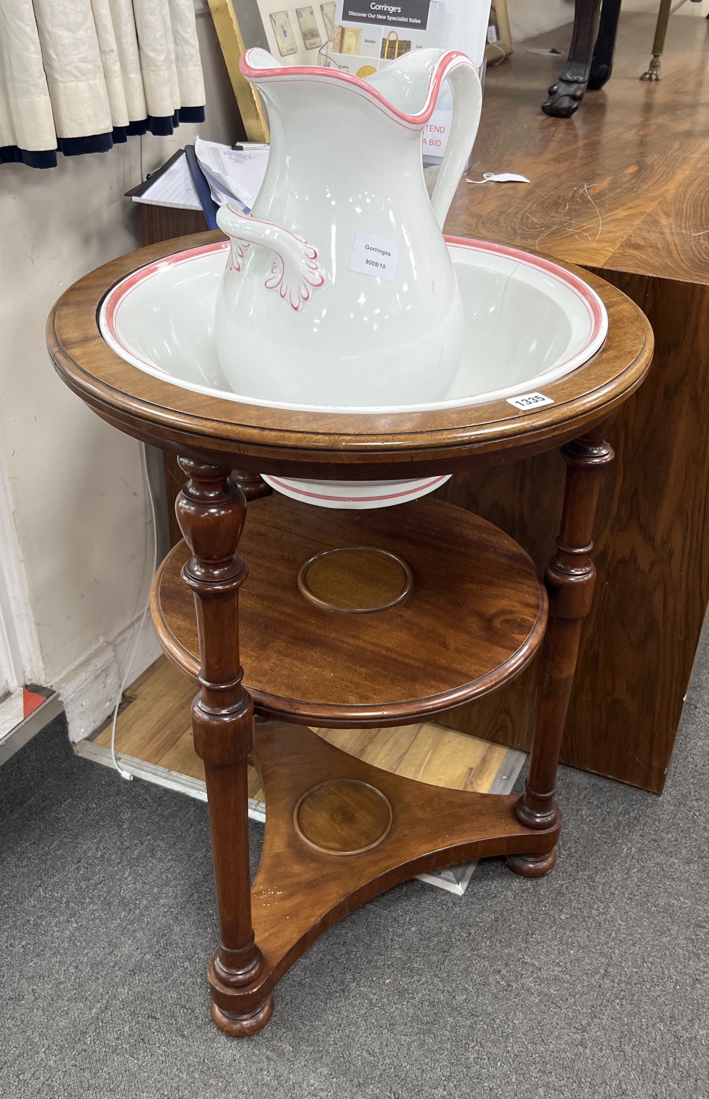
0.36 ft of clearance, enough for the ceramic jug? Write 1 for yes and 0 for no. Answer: 0
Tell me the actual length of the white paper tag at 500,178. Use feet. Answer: close to 0.3 ft
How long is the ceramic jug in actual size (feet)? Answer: That's around 1.0 ft.
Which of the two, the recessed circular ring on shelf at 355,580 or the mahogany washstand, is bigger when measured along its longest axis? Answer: The mahogany washstand, at its longest.
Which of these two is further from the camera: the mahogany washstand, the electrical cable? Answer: Probably the electrical cable.
